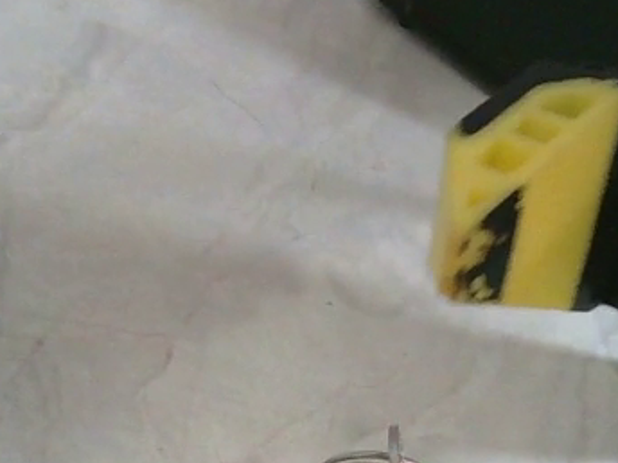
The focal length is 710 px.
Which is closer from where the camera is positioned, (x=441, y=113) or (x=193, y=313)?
(x=193, y=313)

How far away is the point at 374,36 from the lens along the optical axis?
52.0 centimetres

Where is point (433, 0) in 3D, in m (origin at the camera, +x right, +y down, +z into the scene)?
(0.088, -0.160, 0.501)

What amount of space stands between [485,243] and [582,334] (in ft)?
1.086

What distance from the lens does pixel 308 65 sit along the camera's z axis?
477mm

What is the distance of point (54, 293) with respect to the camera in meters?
0.329

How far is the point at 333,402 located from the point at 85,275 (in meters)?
0.131

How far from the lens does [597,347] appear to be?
0.428 meters

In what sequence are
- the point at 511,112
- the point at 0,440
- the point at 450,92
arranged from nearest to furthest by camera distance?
the point at 511,112 → the point at 0,440 → the point at 450,92

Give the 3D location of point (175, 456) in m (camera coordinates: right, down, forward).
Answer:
(-0.057, 0.097, 0.305)

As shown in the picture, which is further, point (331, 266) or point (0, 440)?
point (331, 266)

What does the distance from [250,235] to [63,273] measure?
95 mm

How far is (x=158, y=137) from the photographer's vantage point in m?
0.400

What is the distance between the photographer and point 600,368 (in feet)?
1.374

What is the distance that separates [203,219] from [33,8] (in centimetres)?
15.6

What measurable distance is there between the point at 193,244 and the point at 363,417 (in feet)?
0.403

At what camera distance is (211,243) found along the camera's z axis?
1.222 ft

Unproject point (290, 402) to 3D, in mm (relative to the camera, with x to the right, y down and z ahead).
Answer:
(-9, 83, 336)

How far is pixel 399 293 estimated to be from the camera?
397 millimetres

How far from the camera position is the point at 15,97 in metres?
0.382

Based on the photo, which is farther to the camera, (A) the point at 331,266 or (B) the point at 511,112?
(A) the point at 331,266

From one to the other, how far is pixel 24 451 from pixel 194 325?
0.301ft

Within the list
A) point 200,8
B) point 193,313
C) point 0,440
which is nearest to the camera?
point 0,440
